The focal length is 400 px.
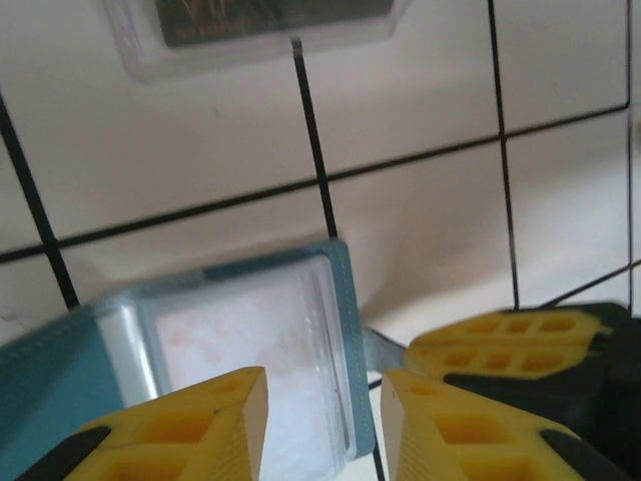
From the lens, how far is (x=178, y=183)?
0.142m

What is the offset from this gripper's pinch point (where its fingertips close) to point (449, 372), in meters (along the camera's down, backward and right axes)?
(0.004, -0.023, 0.037)

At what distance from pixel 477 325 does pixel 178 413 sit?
0.108 meters

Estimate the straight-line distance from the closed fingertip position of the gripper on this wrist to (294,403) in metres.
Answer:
0.077

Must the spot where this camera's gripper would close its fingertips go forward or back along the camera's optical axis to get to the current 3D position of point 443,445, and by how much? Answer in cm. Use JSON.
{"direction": "back", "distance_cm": 3.4}

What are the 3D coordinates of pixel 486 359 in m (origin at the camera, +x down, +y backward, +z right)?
(0.035, -0.117, 0.050)

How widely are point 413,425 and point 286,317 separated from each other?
0.094 metres

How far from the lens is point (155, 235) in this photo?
142 mm

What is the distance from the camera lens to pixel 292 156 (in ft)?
0.514

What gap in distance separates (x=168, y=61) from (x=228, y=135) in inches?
1.22

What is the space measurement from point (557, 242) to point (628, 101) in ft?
0.307

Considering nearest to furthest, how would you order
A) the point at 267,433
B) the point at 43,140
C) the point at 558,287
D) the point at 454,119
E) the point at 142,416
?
1. the point at 142,416
2. the point at 43,140
3. the point at 267,433
4. the point at 454,119
5. the point at 558,287

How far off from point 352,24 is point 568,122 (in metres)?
0.136

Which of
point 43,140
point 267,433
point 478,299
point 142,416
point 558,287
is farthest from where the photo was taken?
point 558,287

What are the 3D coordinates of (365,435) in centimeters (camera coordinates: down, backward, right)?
(9.1, -18.7, 2.2)

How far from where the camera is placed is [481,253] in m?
0.202

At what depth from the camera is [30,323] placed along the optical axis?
0.131 meters

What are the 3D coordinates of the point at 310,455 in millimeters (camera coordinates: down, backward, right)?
(95, -176, -3)

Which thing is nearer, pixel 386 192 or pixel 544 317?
pixel 544 317

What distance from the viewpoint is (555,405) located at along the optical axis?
3.45 inches

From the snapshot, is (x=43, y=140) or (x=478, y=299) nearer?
(x=43, y=140)

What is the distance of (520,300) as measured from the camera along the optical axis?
8.61 inches

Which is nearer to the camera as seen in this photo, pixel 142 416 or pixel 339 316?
pixel 142 416

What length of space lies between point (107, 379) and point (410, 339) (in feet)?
0.429

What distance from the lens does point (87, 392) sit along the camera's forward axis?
5.35 inches

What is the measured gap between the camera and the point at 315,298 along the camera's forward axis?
161 millimetres

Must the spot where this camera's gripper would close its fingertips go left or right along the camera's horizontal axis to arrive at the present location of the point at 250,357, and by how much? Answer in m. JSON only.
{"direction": "left", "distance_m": 0.027}
